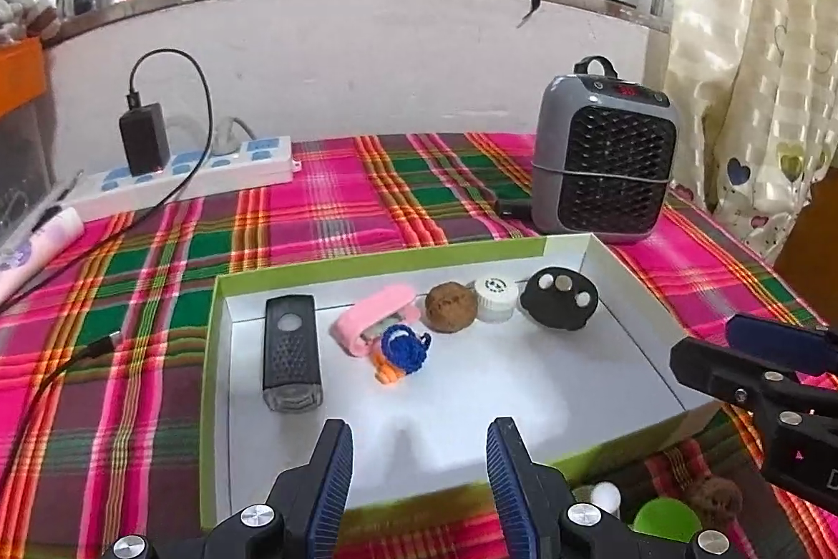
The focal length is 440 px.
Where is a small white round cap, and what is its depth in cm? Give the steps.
Location: (496, 296)
Opposite edges: (494, 277), (498, 323)
Span in the image = sqrt((498 - 494)**2 + (323 - 277)**2) = 46 px
Physical span ~ 2.7 cm
Distance from the camera = focal length * physical span / span in the image = 440 * 2.7 / 46 = 25.8 cm
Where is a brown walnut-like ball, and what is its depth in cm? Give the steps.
Location: (451, 305)
Opposite edges: (424, 305), (477, 310)
Span in the image = sqrt((477 - 424)**2 + (310 - 305)**2) = 53 px
Physical span ~ 2.9 cm
Distance from the camera = focal length * physical span / span in the image = 440 * 2.9 / 53 = 24.1 cm
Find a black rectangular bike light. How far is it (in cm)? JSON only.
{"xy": [292, 361], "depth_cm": 19.5}
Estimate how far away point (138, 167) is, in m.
0.352
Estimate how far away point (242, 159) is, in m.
0.376
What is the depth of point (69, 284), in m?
0.267
